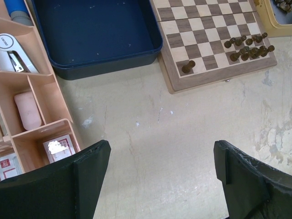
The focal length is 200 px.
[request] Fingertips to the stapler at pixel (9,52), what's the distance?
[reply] ~0.272 metres.
